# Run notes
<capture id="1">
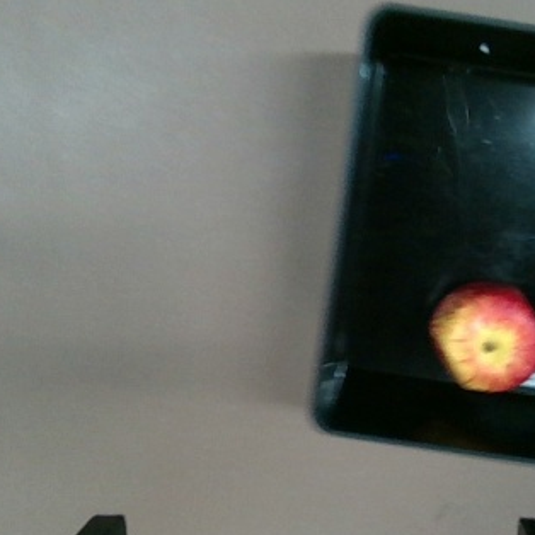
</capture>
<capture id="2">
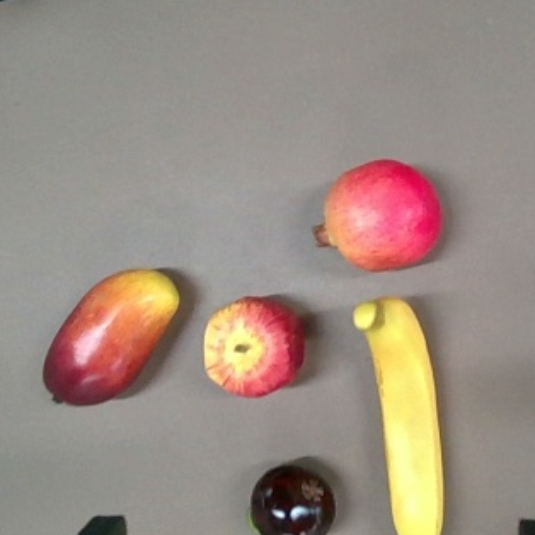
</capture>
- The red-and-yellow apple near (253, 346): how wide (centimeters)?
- 6.7 centimeters
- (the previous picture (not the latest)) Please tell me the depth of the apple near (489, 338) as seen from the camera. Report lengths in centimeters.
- 40.5 centimeters
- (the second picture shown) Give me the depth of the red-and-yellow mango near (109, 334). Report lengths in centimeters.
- 46.0 centimeters
